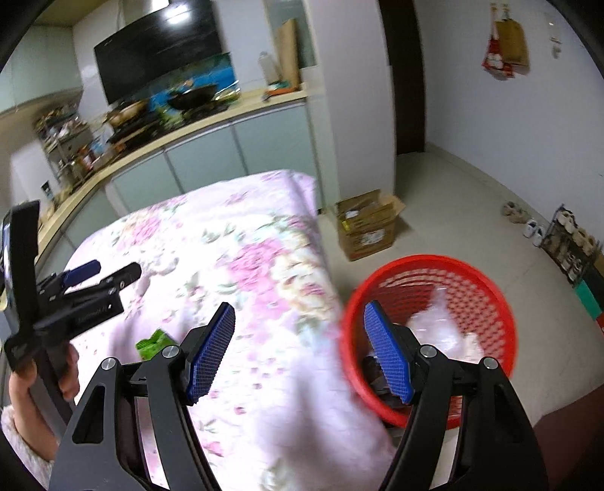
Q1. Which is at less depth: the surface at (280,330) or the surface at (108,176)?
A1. The surface at (280,330).

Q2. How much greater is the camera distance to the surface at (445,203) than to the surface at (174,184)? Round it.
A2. 11in.

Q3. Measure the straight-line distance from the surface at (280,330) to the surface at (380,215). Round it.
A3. 36in.

